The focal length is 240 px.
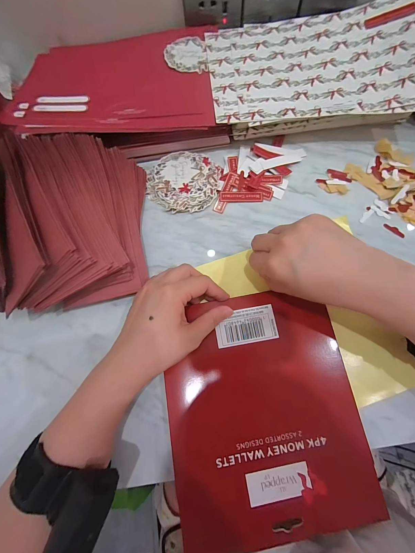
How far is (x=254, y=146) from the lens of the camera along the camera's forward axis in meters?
0.351

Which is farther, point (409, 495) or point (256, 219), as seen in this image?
point (409, 495)

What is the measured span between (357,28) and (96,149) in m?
0.391

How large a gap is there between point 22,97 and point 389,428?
1.996 ft

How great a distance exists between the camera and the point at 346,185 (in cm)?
33.2

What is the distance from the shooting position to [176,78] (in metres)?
0.340

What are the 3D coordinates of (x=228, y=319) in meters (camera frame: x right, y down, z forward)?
(0.025, 0.051, 0.278)

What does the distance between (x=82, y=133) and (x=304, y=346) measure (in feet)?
1.200

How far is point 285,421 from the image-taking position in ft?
0.797

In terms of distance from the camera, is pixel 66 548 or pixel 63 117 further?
pixel 63 117

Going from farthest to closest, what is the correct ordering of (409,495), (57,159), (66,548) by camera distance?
(409,495) > (57,159) > (66,548)

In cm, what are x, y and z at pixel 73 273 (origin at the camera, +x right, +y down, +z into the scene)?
(-13.1, -0.2, 24.1)

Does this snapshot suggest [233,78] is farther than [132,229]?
Yes

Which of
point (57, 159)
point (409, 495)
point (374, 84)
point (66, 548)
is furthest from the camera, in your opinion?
point (409, 495)

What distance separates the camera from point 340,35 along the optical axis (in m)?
0.341

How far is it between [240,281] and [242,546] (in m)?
0.254

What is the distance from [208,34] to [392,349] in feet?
1.618

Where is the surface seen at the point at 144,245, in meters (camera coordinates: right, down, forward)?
(-0.083, -0.040, 0.322)

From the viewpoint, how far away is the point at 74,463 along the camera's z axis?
19.7 cm

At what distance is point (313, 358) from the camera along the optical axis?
10.19 inches

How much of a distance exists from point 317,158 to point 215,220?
178 mm

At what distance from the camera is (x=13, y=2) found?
35.2 cm

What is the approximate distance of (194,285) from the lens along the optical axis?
242mm
